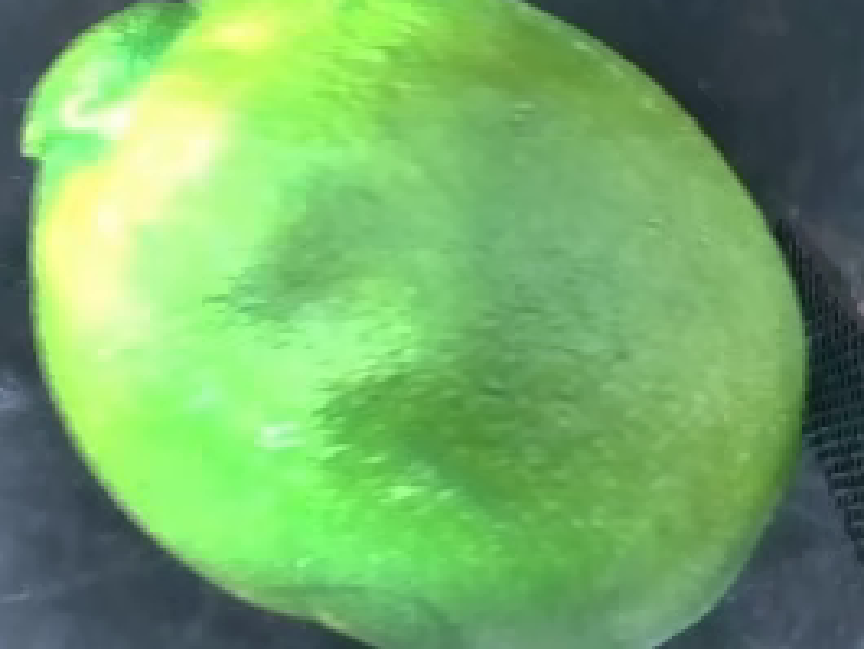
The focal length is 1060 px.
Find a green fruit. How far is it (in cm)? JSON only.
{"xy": [418, 308], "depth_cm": 7.5}
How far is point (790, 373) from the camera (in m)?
0.09
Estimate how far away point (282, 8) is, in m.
0.08
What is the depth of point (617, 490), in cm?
8.2
